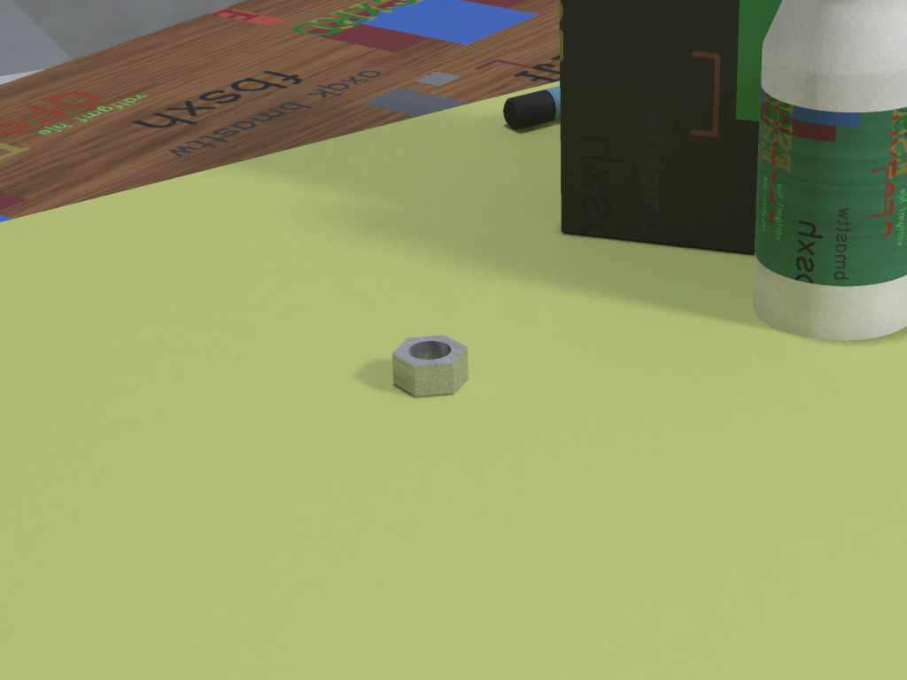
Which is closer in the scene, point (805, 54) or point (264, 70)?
point (805, 54)

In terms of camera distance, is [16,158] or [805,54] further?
[16,158]

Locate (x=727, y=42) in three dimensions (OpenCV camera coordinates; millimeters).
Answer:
(73, -79, 527)

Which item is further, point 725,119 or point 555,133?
point 555,133

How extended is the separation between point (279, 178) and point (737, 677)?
29.1 centimetres

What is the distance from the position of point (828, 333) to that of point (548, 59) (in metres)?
0.25

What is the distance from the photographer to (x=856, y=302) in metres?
0.50

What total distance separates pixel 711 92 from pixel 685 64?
10 mm

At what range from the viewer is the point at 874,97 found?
47.3 centimetres

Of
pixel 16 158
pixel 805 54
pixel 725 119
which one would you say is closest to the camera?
pixel 805 54

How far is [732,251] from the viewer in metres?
0.55

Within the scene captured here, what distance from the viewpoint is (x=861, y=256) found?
49.0 cm

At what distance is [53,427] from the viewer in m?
0.47

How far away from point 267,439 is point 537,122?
0.22 m

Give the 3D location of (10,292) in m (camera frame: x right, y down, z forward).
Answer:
(-0.122, -0.013, 0.544)

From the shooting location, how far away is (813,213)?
0.49 m

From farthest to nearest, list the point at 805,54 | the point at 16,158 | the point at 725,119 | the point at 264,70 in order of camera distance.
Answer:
1. the point at 264,70
2. the point at 16,158
3. the point at 725,119
4. the point at 805,54

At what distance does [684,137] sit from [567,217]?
4.3 centimetres

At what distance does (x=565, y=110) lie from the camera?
0.55 meters

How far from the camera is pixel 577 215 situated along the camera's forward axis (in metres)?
0.56

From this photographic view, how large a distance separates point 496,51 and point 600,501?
0.33 metres

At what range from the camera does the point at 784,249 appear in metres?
0.50

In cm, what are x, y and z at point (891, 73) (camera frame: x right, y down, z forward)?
(10.4, -6.3, 47.1)
